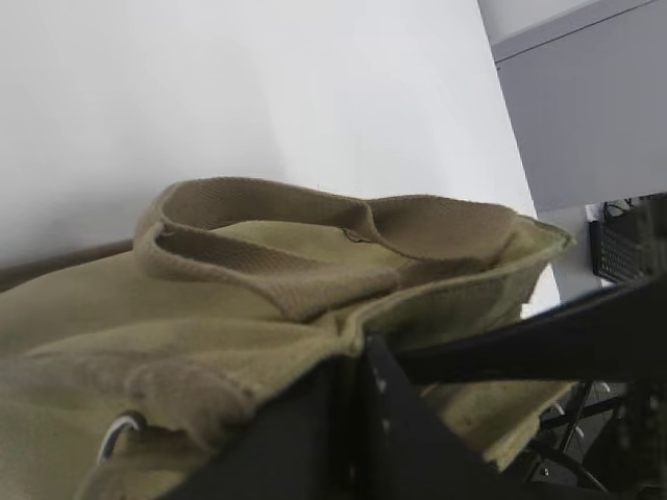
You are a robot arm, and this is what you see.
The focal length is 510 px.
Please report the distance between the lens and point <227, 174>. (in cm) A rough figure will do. roughly 35 centimeters
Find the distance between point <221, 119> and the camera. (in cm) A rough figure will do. roughly 35 centimeters
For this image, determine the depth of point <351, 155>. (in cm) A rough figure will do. roughly 43 centimeters
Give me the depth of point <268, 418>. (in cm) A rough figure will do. roughly 8 centimeters
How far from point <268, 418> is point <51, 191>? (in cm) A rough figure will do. roughly 24 centimeters
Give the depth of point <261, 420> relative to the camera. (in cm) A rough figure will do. roughly 8 centimeters
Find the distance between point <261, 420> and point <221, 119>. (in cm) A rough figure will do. roughly 29 centimeters
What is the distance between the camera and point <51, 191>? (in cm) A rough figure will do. roughly 27 centimeters
